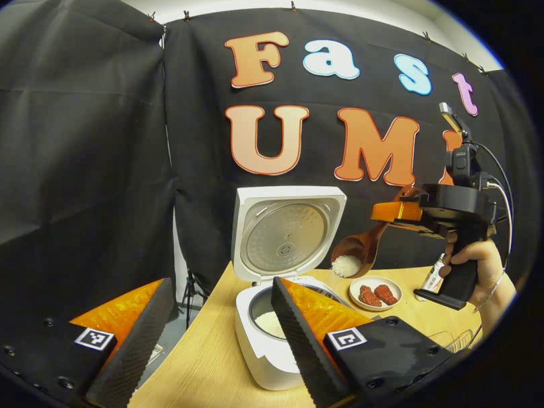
> How far apart, point to point, are the open rice cooker at pixel 269,337 and the wooden spoon at pixel 357,251?
Approx. 231 millimetres.
> Could you estimate how far the plate at pixel 375,294 is from the camera?
Approx. 637 millimetres.
> In this picture, how far from the camera is pixel 346,311?
Approx. 103 millimetres.
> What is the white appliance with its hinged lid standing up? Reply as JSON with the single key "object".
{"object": "rice cooker"}
> How far does the camera sit from the wooden spoon at pixel 357,251?
Approx. 321 millimetres.
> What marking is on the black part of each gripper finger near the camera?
A black and white square tag
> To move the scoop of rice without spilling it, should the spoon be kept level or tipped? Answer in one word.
Level
